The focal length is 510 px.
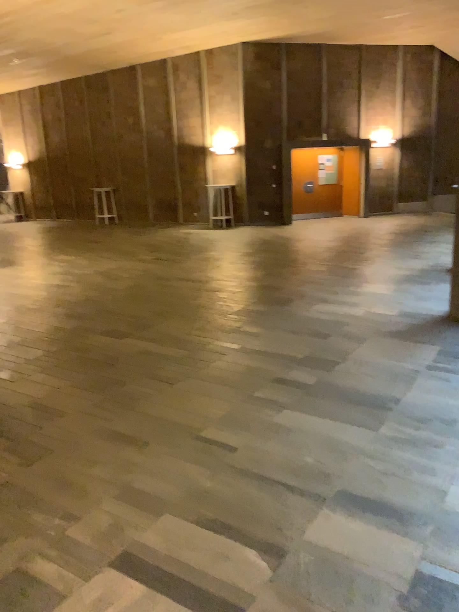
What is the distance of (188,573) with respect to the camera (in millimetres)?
1954

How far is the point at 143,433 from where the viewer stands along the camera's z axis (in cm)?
305

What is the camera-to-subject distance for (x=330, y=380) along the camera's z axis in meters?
3.69

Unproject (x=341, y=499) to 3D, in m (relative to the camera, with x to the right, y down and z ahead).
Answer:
(0.53, 0.93, 2.36)

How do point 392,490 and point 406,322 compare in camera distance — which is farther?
point 406,322

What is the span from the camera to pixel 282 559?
2.01m

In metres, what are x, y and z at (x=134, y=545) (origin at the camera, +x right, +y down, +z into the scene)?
(-0.40, 1.03, 2.13)

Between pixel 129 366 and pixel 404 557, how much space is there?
2653 millimetres

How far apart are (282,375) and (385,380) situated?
74 cm

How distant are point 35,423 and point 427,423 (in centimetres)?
242

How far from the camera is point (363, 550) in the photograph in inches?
80.1

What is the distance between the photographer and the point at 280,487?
2471mm

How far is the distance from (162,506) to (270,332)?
102 inches

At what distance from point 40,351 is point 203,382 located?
168 cm

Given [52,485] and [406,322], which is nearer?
[52,485]

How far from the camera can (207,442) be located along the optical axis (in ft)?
9.57

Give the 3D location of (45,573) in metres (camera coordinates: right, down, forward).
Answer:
(-0.72, 1.08, 1.99)

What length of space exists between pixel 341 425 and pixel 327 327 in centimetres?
190

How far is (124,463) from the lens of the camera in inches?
107

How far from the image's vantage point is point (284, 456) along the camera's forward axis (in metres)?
2.74
